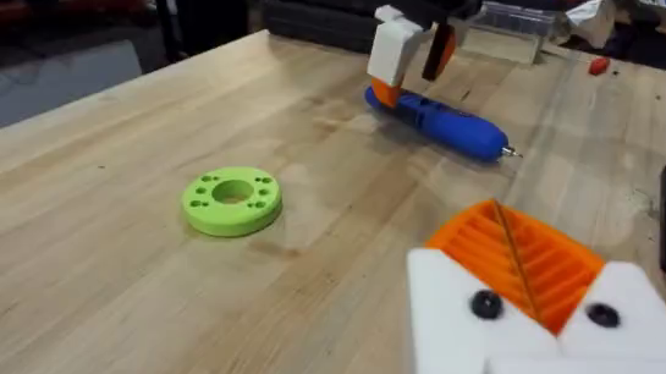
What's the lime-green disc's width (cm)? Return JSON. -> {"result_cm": 9.0}
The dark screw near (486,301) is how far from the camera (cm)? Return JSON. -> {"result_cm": 13.4}
